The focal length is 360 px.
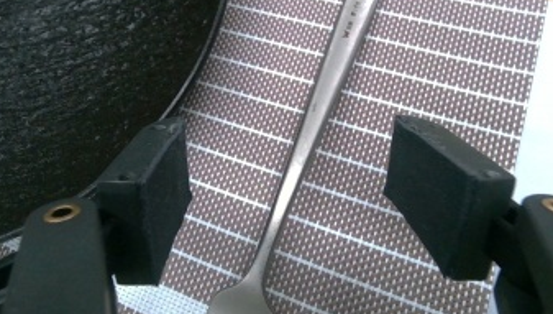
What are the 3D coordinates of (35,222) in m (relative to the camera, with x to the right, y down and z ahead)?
(-0.045, 0.012, 0.064)

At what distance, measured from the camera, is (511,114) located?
0.123m

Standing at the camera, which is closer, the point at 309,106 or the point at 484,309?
the point at 484,309

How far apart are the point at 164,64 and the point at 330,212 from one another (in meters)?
0.078

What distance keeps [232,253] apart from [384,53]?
92 mm

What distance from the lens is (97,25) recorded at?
0.471ft

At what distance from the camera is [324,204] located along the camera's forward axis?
0.402ft

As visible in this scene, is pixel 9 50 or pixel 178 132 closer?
pixel 178 132

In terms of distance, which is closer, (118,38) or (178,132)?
(178,132)

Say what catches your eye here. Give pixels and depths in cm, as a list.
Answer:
- fork [309, 150]: 12.7 cm
- striped mat [425, 58]: 13.3 cm
- dark plate [48, 68]: 14.1 cm

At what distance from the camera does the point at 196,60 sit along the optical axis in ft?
0.387

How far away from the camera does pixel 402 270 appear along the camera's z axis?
0.374ft

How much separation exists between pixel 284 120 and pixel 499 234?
0.259 ft

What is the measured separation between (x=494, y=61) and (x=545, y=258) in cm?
9.4

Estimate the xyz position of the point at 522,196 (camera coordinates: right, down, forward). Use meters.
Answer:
(0.078, 0.012, 0.115)

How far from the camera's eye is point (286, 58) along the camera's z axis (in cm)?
14.1

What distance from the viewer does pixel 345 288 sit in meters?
0.114

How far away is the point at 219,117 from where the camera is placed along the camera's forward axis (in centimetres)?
13.7
